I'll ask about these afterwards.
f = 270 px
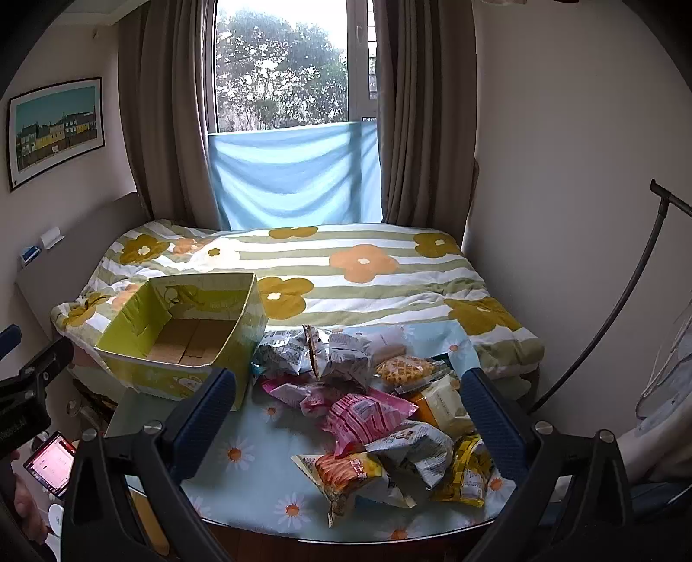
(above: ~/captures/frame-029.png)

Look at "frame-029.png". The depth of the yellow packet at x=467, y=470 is 10.1 in.
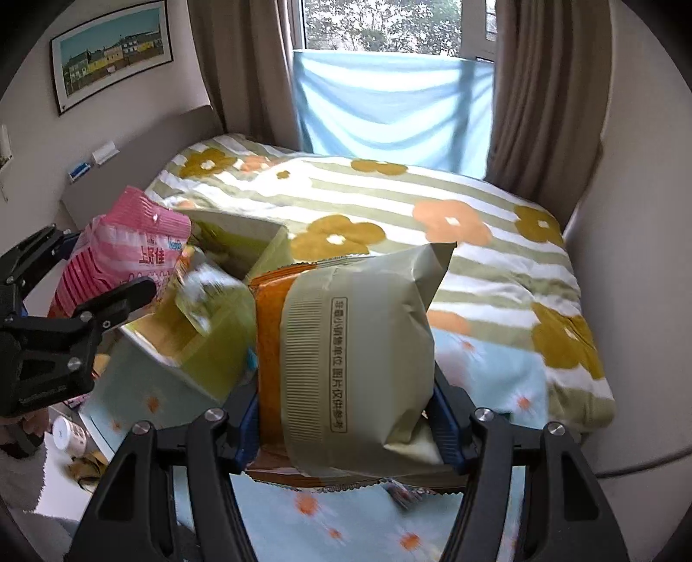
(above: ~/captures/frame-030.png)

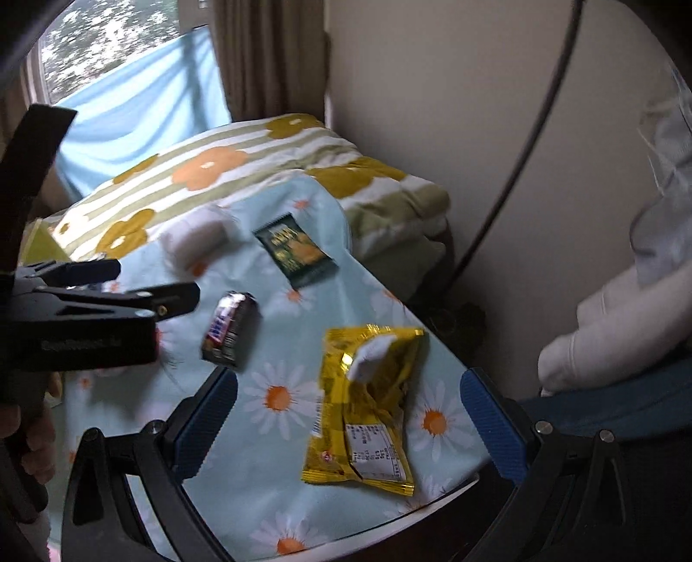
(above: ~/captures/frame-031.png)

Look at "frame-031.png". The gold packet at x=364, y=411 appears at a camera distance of 6.1 in.
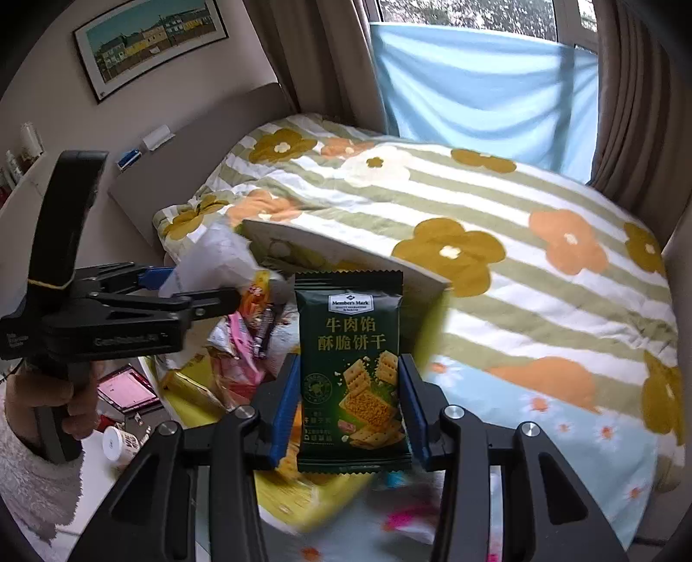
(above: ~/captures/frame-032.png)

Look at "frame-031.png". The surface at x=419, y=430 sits 6.3 in from the camera.
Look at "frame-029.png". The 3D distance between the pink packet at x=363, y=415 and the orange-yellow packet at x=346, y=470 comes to 3.1 in.
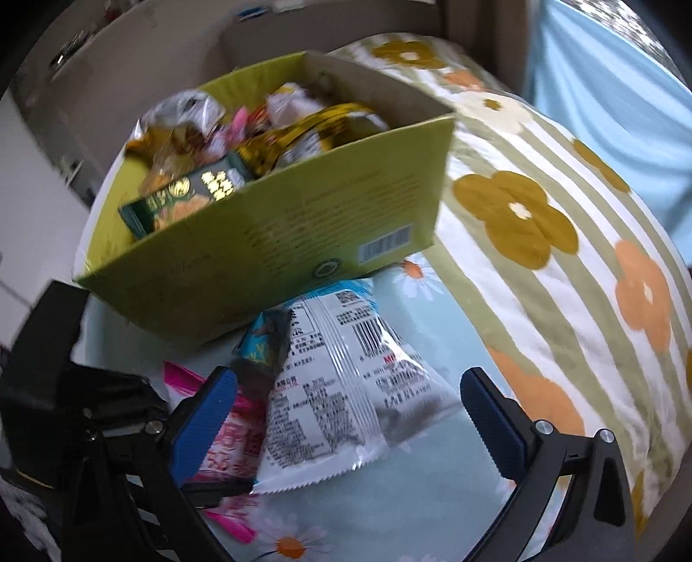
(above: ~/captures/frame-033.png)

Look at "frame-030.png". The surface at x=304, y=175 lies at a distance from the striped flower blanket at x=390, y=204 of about 16.1 in.
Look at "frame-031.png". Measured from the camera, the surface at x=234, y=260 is 11.1 in away.
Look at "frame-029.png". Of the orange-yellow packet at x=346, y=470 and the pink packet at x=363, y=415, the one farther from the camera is the pink packet.
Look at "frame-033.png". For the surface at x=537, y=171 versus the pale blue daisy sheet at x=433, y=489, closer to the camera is the pale blue daisy sheet at x=433, y=489.
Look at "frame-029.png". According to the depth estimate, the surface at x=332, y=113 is 49.9 in from the camera.
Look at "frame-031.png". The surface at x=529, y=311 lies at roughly 21.8 in from the camera.
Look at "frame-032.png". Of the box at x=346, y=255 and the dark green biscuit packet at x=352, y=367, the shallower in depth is the dark green biscuit packet.
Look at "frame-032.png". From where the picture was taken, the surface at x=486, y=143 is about 39.8 in away.
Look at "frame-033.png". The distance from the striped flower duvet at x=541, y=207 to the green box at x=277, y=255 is 22.5 in.
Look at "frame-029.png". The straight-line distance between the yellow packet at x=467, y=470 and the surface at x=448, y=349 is 10.5 in.
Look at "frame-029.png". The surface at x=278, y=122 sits 50.7 in from the camera.
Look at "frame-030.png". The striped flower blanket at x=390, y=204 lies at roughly 35.6 in from the camera.
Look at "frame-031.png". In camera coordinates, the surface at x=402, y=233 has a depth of 21.0 in.
